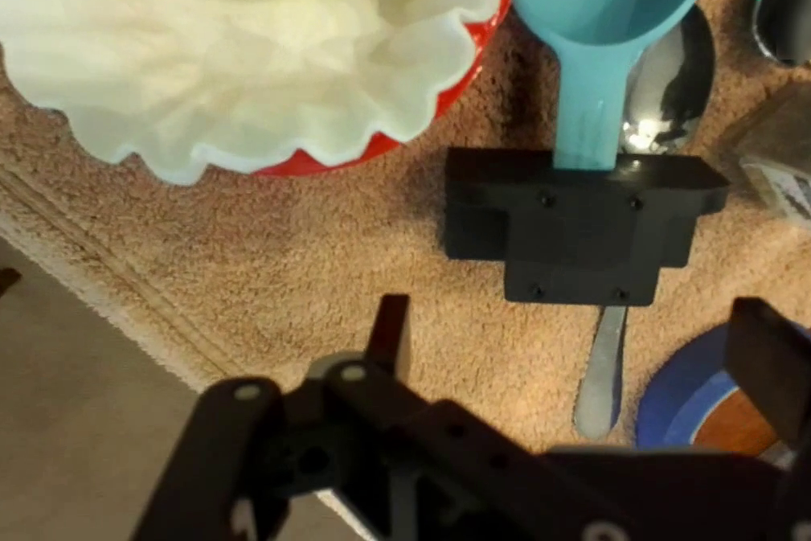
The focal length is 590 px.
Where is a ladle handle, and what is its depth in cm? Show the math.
Pixel: (595, 67)
Edge pixels: (593, 169), (599, 49)
Size in pixels = sqrt((599 - 593)**2 + (169 - 49)**2) = 120 px
Physical size ~ 4.1 cm
Depth = focal length * physical size / size in pixels = 590 * 4.1 / 120 = 20.2 cm
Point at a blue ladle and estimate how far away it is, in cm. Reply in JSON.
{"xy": [598, 7], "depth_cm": 20.6}
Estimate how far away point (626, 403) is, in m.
0.295
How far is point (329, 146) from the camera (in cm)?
15.2
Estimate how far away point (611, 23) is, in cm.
20.4
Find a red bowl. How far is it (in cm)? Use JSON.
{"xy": [301, 165], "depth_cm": 16.5}
